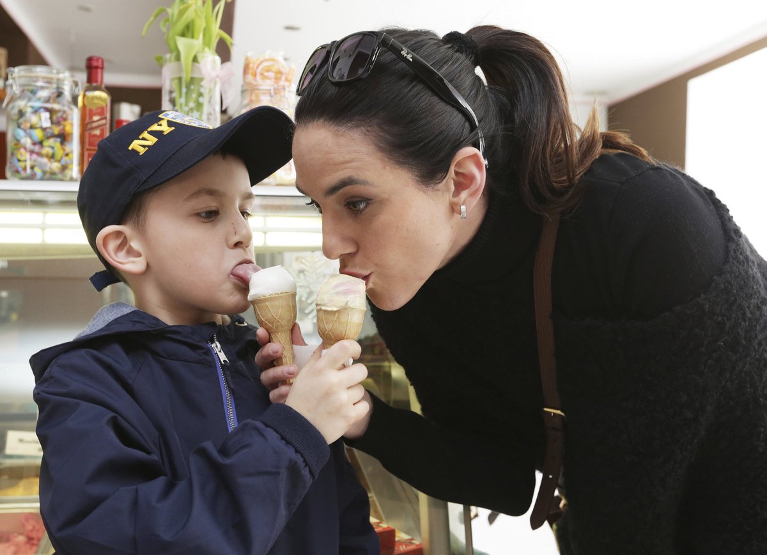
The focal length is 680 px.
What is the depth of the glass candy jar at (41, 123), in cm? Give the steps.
Endpoints: (40, 65), (40, 180)
True size ≈ 37.6 cm
Size in the image = 180 - 65 = 115 px
Distance = focal length × true size / size in the image = 680 × 37.6 / 115 = 222.3 cm
